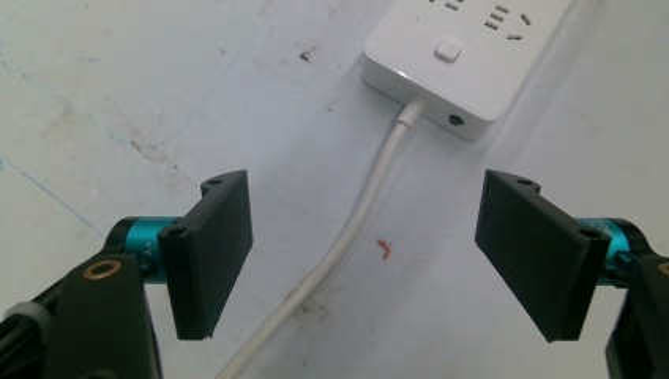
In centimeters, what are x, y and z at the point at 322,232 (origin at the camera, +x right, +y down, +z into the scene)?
(-0.7, 2.5, 20.2)

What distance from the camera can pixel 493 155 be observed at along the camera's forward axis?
20.5 cm

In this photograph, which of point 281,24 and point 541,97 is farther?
point 281,24

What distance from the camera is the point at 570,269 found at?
0.074 meters

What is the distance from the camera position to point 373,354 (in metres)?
0.185

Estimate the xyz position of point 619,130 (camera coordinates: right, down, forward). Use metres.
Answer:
(0.169, -0.035, 0.202)

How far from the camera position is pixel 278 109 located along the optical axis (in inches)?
8.79

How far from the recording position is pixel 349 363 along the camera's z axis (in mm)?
185

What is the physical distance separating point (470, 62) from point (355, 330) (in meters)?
0.161

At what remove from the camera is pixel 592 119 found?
0.205m

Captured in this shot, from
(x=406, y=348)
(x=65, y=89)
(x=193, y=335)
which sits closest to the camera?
(x=193, y=335)

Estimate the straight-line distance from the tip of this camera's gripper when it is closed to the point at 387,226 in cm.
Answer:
9.0

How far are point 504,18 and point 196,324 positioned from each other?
0.705ft

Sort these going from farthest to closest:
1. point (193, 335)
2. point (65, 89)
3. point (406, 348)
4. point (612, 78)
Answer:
point (65, 89) → point (612, 78) → point (406, 348) → point (193, 335)

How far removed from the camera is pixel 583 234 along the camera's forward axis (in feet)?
0.242

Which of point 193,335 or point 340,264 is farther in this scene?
point 340,264

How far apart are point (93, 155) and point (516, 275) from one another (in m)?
0.253

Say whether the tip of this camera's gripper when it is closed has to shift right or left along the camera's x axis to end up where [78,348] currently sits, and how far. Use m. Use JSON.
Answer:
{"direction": "left", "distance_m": 0.047}

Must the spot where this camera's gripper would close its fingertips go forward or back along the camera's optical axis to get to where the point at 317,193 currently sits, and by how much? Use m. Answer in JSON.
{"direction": "forward", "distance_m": 0.094}

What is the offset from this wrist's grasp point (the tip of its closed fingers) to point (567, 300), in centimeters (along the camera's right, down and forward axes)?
(4.2, 1.7, -3.8)

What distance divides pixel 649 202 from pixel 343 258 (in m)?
0.176

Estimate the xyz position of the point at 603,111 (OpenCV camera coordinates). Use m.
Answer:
(0.163, -0.047, 0.206)

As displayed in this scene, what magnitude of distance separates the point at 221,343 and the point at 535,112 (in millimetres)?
230

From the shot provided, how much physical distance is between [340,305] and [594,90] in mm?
202

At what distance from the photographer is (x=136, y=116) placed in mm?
231

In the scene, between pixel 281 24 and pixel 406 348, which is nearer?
pixel 406 348

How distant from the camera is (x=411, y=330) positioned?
186 mm
